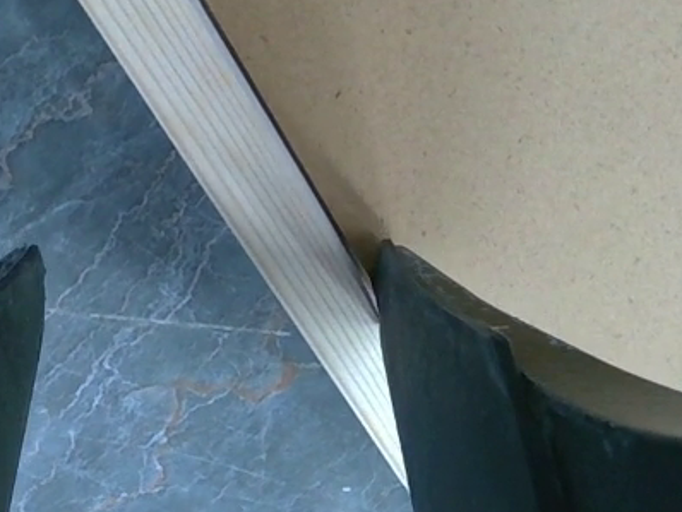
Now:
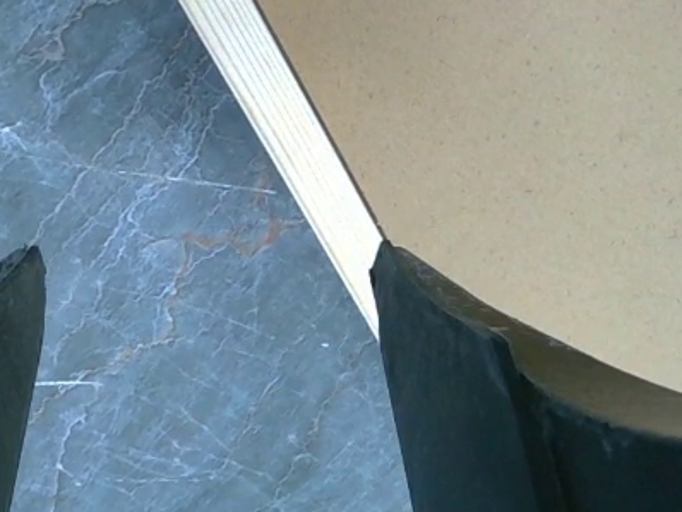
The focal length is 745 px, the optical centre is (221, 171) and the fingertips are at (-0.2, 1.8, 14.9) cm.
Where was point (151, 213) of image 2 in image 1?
[133, 359]
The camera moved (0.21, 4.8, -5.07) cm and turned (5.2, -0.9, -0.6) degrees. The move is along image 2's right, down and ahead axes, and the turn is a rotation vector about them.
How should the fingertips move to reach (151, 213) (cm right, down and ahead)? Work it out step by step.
In image 1: (133, 359)
Lens distortion: small
Corrected for the turn = (133, 359) rotated by (-5.2, 0.9, 0.6) degrees = (140, 431)
Disparity in y = 431 − 213 = 218 px
Pixels from centre = 431 − 171 = 260 px
Depth = (focal length × move down − pixels from centre × move ahead) / disparity = (745 × 4.8 − 260 × (-5.07)) / 218 = (3576 − (-1318.2)) / 218 = 4894.2 / 218 = 22.5 cm
Right of the camera = (x − centre x) × depth / focal length = (151 − 221) × 22.5 / 745 = -2.1 cm
Down from the camera = (y − centre y) × depth / focal length = (213 − 171) × 22.5 / 745 = 1.3 cm
From the fingertips = (right, down, depth) − fingertips = (-2.1, 1.3, 22.5) − (-0.2, 1.8, 14.9) = (-1.9, -0.5, 7.6) cm
Would closing now pinch that exact spot? no
